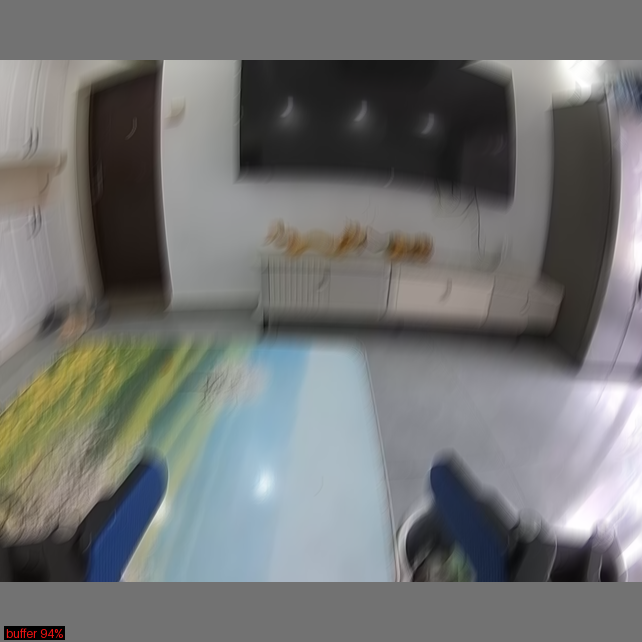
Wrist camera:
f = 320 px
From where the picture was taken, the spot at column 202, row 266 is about 176 centimetres away.
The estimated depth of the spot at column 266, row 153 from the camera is 147 centimetres.
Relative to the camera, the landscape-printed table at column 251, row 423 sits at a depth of 35 centimetres.
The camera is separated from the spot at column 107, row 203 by 209 centimetres.
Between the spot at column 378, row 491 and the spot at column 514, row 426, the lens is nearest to the spot at column 378, row 491.
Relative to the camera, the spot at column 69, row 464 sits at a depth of 25 centimetres.
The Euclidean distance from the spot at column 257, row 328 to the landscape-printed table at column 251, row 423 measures 138 centimetres.
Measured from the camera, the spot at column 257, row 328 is 170 centimetres away.
